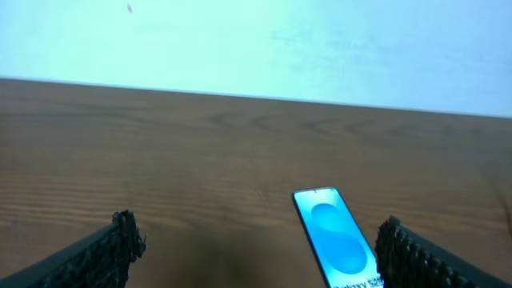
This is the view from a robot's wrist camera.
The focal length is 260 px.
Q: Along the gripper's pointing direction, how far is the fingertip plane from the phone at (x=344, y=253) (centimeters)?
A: Around 15.8 cm to go.
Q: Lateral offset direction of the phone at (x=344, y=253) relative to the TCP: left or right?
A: I'd say right.
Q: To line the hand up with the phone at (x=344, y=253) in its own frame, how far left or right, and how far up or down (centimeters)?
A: Move 10.7 cm right and 19.1 cm down.
